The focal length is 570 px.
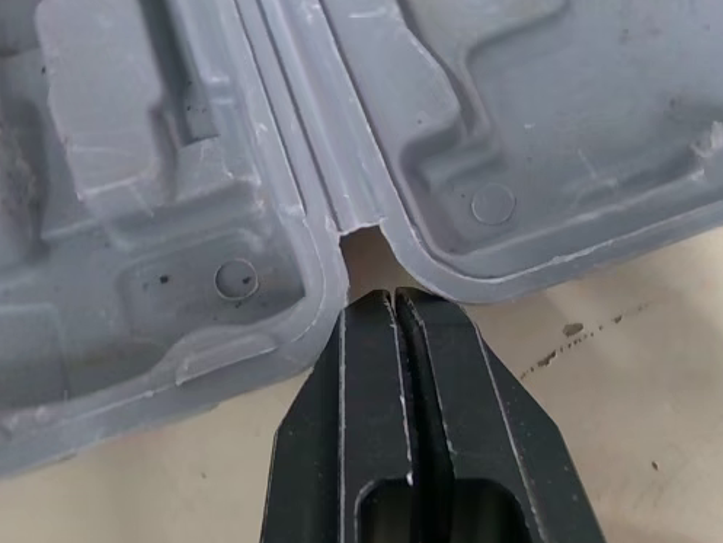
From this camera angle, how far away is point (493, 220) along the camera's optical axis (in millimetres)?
111

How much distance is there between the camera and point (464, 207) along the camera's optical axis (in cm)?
11.2

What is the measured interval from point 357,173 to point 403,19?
0.037 metres

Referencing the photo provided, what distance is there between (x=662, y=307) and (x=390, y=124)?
0.206 ft

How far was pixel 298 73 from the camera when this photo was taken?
0.105 metres

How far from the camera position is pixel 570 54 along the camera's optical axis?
4.84 inches

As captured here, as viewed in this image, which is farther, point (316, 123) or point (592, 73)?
point (592, 73)

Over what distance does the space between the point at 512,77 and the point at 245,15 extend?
5.6 centimetres

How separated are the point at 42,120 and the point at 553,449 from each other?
0.118 m

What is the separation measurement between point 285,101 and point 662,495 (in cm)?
10.0

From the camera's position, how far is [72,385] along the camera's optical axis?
0.346ft

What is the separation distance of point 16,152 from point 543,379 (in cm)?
11.5

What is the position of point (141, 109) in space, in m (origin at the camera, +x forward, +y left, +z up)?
(0.108, 0.043, 0.031)

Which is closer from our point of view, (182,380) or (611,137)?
(182,380)

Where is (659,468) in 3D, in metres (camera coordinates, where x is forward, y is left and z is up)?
(0.106, -0.055, -0.036)

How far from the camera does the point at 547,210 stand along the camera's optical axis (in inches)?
4.39

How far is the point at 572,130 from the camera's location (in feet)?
0.389

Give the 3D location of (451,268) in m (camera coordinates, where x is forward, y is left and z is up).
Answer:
(0.094, -0.015, 0.001)

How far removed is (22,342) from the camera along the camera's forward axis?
11.0 centimetres

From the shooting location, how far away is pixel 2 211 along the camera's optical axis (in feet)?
0.337
